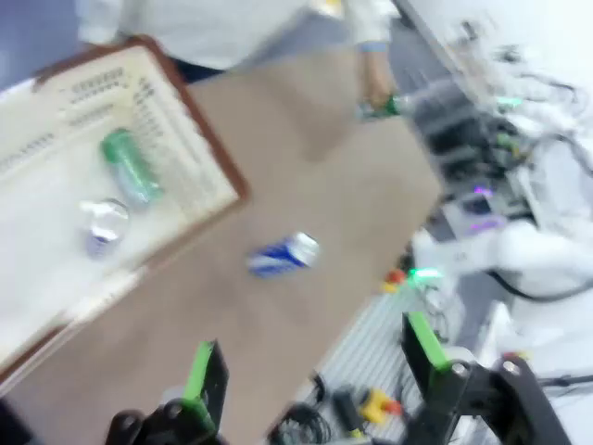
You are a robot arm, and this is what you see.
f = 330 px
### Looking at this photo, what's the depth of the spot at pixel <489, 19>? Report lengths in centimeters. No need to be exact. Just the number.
262

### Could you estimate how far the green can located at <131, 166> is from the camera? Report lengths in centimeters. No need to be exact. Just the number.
44

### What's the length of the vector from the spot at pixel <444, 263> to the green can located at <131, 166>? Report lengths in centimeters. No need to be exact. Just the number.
91

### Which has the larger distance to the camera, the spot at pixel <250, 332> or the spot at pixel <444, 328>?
spot at pixel <444, 328>

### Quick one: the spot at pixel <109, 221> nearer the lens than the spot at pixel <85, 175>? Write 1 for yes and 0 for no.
1

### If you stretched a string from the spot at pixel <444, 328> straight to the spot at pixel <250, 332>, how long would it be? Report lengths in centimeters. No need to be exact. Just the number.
86

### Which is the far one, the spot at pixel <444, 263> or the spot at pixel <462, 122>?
spot at pixel <462, 122>

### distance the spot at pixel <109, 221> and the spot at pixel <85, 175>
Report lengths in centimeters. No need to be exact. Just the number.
15

